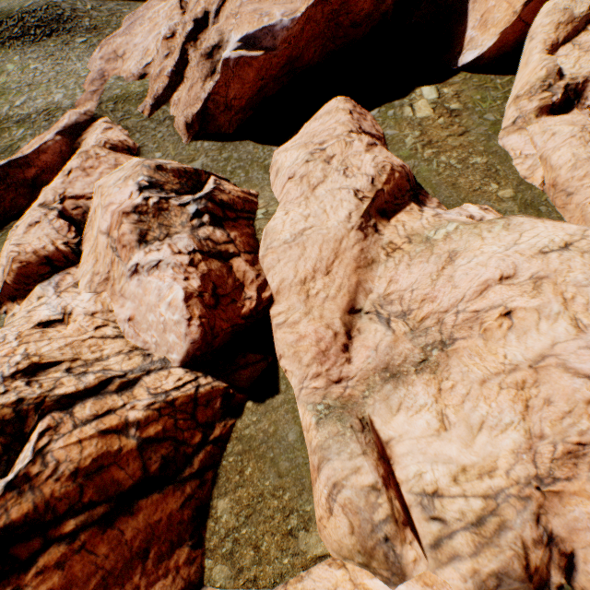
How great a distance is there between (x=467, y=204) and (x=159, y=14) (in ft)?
150

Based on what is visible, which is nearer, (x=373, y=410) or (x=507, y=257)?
(x=507, y=257)

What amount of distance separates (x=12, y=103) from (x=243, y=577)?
52628 mm

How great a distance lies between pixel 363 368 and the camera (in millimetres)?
15750

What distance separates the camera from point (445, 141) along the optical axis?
24062mm

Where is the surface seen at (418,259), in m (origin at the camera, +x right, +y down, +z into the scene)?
(6.89, -1.97, 16.39)

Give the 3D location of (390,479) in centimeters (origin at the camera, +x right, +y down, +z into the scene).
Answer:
(398, 771, 1231)

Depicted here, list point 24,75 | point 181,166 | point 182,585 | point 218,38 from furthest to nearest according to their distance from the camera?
point 24,75
point 218,38
point 181,166
point 182,585

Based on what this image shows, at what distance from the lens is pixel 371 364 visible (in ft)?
51.2

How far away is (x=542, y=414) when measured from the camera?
1141cm

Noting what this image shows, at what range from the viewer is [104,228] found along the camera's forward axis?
1925cm

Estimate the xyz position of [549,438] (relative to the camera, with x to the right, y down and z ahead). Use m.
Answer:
(9.67, 5.44, 11.20)

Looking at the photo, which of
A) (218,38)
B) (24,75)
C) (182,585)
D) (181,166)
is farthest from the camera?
(24,75)

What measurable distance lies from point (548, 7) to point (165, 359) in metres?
37.7

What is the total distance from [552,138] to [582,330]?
1697cm

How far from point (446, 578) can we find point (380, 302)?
11375mm

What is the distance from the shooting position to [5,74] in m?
39.8

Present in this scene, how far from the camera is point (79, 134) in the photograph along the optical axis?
3059 centimetres

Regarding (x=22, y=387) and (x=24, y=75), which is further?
(x=24, y=75)

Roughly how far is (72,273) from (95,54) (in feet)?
119

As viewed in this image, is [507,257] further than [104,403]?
No

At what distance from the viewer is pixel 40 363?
14438 millimetres

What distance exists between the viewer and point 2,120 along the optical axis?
3400cm
